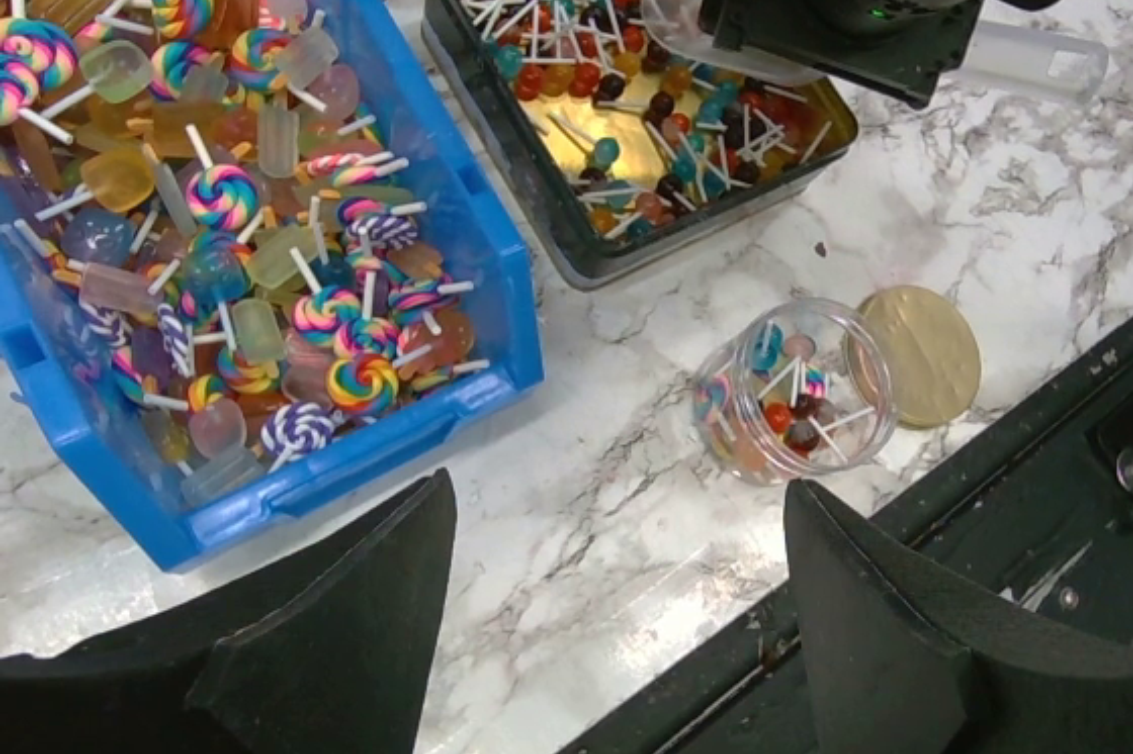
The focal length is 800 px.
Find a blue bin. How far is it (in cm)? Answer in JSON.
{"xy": [55, 360], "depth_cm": 22.2}
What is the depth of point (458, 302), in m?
0.321
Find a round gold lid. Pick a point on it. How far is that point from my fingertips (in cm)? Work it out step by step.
Where the fingertips would meet: at (618, 496), depth ≈ 14.9 cm
Round gold lid: at (923, 336), depth ≈ 45.4 cm
Forward = object depth − fingertip depth = 45.4 − 14.9 = 30.5 cm
Right of the fingertips ≈ 16.1 cm
Down from the fingertips ≈ -5.3 cm
Total distance = √(forward² + right² + down²) = √(30.5² + 16.1² + (-5.3)²) = 34.9 cm
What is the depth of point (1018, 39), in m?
0.343
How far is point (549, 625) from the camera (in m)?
0.356
